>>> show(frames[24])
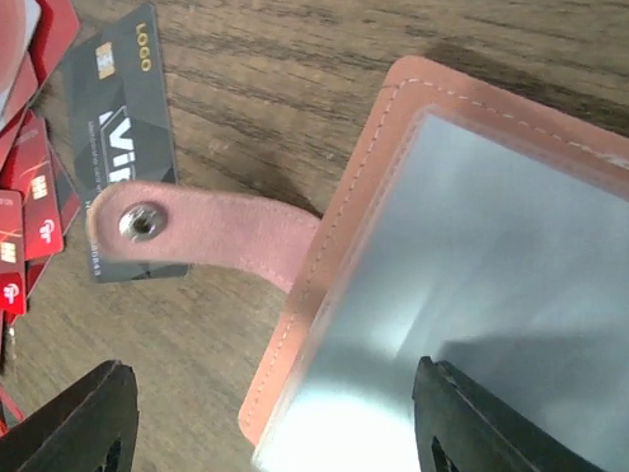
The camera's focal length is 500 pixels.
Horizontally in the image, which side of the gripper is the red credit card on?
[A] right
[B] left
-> [B]
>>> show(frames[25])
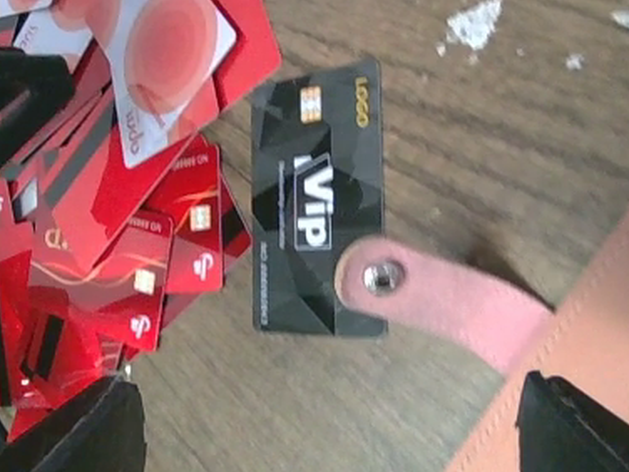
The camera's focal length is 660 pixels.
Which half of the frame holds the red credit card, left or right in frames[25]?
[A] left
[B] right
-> [A]
